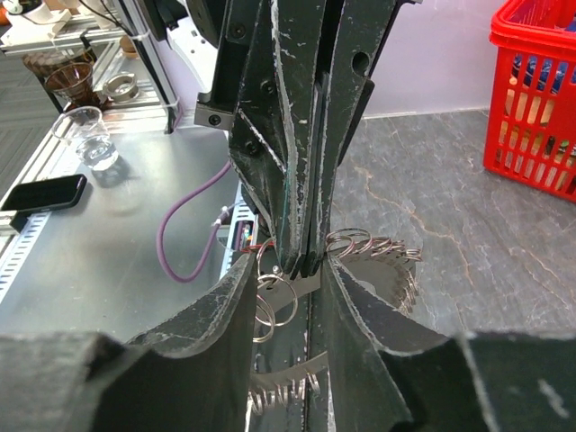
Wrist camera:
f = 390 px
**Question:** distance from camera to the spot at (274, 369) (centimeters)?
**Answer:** 46.1 centimeters

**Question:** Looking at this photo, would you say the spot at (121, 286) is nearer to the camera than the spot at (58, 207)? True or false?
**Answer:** True

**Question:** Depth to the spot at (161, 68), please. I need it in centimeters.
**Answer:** 73.6 centimeters

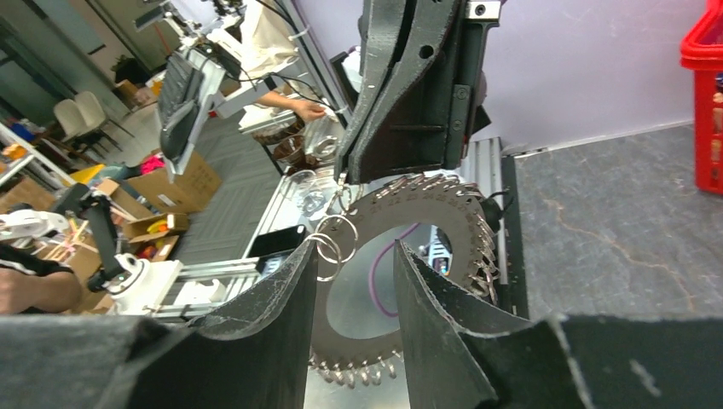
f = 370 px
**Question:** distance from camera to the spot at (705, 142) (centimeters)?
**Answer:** 46.2 centimeters

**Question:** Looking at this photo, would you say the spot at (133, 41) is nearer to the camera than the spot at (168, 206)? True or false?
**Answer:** False

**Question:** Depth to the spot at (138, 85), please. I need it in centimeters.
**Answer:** 528.6 centimeters

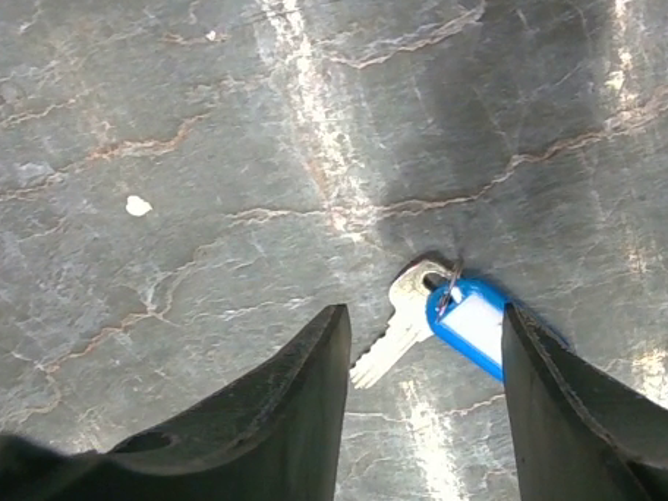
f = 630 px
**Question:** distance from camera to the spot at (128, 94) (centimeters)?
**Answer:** 16.9 centimeters

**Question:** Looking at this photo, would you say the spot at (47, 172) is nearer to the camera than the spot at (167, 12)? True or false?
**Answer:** False

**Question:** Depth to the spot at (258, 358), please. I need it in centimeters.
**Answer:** 20.2 centimeters

